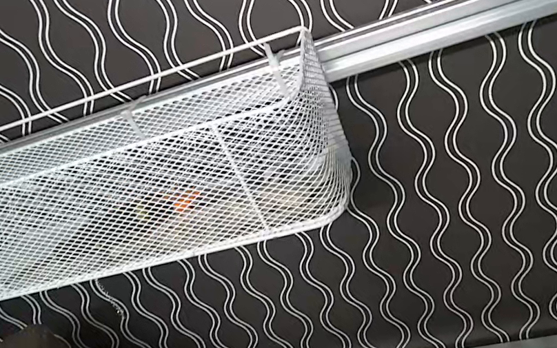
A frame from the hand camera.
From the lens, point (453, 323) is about 57.2 centimeters away.
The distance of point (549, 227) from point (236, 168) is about 36.3 centimeters.
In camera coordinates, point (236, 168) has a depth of 35.1 centimeters.
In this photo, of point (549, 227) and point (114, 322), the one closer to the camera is point (549, 227).
